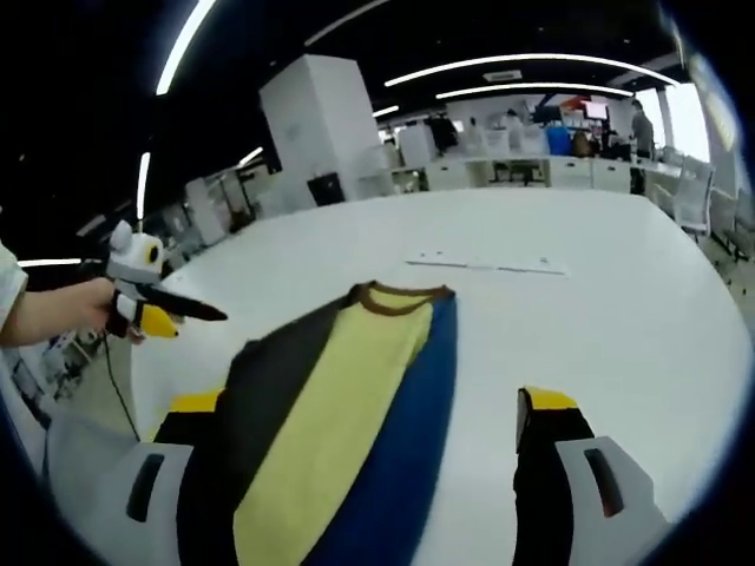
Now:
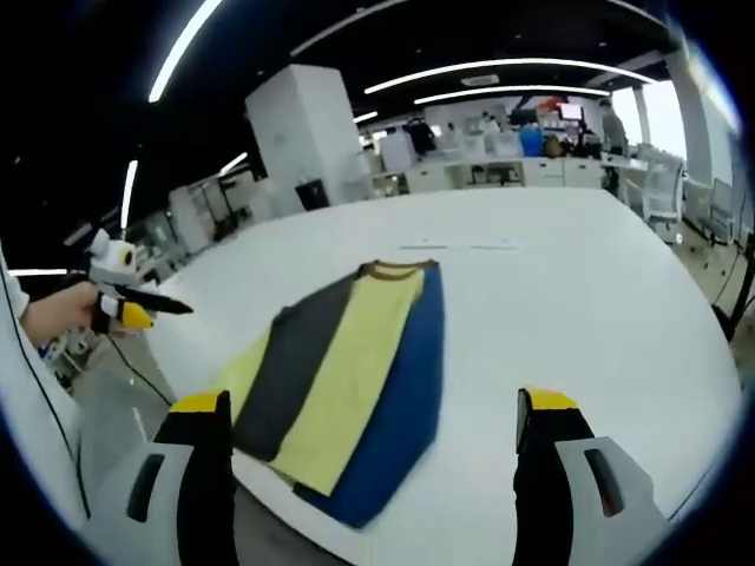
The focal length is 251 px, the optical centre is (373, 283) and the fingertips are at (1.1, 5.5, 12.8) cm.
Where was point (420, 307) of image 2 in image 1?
[425, 352]
